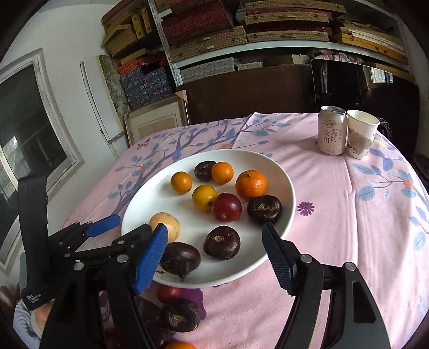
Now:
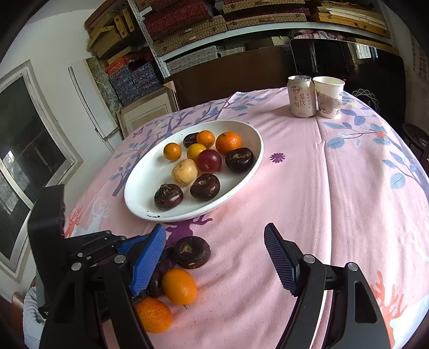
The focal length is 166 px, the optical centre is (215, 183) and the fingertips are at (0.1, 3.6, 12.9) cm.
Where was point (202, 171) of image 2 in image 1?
[217, 220]
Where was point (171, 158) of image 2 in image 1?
[179, 190]
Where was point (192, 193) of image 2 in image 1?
[207, 251]
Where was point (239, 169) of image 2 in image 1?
[264, 224]
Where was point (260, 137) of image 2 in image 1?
[290, 184]
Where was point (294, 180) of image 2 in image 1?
[323, 242]
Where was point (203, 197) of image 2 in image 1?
[220, 258]
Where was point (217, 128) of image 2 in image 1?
[236, 160]
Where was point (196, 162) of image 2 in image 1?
[210, 206]
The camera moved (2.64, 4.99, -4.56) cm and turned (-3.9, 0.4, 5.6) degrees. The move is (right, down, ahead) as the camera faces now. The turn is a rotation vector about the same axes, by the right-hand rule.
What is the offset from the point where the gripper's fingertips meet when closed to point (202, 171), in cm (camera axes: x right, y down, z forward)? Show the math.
Match in image 1: (217, 220)
Lens distortion: small
Without the rotation = (217, 220) rotated by (3.9, -0.4, -5.6) degrees = (219, 208)
Disparity in y = 208 - 171 = 37 px
Pixels from centre = 208 - 183 = 25 px
Depth = (focal length * move down - pixels from centre * move ahead) / disparity = (166 * 4.99 - 25 * (-4.56)) / 37 = (828.34 - (-114)) / 37 = 942.34 / 37 = 25.5 cm
Right of the camera = (x - centre x) * depth / focal length = (202 - 215) * 25.5 / 166 = -2.0 cm
Down from the camera = (y - centre y) * depth / focal length = (171 - 183) * 25.5 / 166 = -1.8 cm
From the fingertips = (right, down, depth) - fingertips = (-2.0, -1.8, 25.5) - (0.1, 3.6, 12.9) = (-2.1, -5.4, 12.6) cm
Between the fingers? no
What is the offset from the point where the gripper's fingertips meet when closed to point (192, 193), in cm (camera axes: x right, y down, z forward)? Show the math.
Match in image 1: (207, 251)
Lens distortion: small
Without the rotation = (207, 251) rotated by (3.9, -0.4, -5.6) degrees = (212, 239)
Disparity in y = 239 - 193 = 46 px
Pixels from centre = 239 - 183 = 56 px
Depth = (focal length * move down - pixels from centre * move ahead) / disparity = (166 * 4.99 - 56 * (-4.56)) / 46 = (828.34 - (-255.36)) / 46 = 1083.7 / 46 = 23.6 cm
Right of the camera = (x - centre x) * depth / focal length = (192 - 215) * 23.6 / 166 = -3.3 cm
Down from the camera = (y - centre y) * depth / focal length = (193 - 183) * 23.6 / 166 = 1.4 cm
From the fingertips = (right, down, depth) - fingertips = (-3.3, 1.4, 23.6) - (0.1, 3.6, 12.9) = (-3.4, -2.2, 10.7) cm
Between the fingers? no
